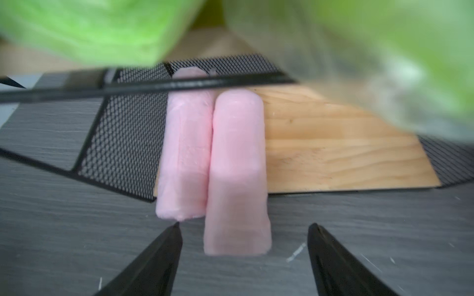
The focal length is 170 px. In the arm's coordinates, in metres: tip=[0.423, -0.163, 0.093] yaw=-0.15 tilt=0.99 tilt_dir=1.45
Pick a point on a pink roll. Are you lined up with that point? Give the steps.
Pink roll: pixel (237, 233)
Spot straight below the gripper: (243, 237)
Gap right in the picture ≈ -0.003 m
Gap up in the picture ≈ 0.003 m
Picture right, in the arm's axes = (cos(yaw), sin(yaw)) = (cos(-0.15), sin(-0.15)) = (0.989, -0.149)
Picture up, in the arm's axes = (-sin(yaw), cos(yaw)) = (0.149, 0.989)
Move = gap right · picture right + gap up · picture up = -0.003 · (0.989, -0.149) + 0.003 · (0.149, 0.989) = (-0.003, 0.003) m
Goal = tip + move = (0.423, -0.163) + (-0.003, 0.003) = (0.420, -0.160) m
Length of the move = √((-0.003)² + 0.003²) = 0.004 m
Lined up (within 0.02 m)? 0.004 < 0.02, so yes
